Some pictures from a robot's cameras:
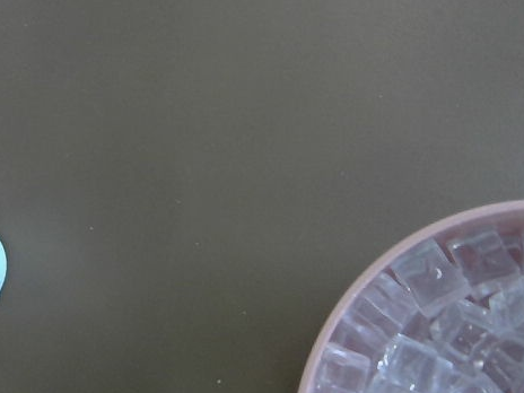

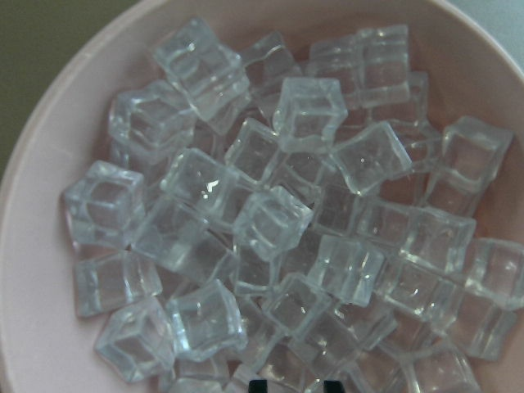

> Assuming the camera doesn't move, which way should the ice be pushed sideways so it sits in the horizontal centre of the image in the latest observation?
right
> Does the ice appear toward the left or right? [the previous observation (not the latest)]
right
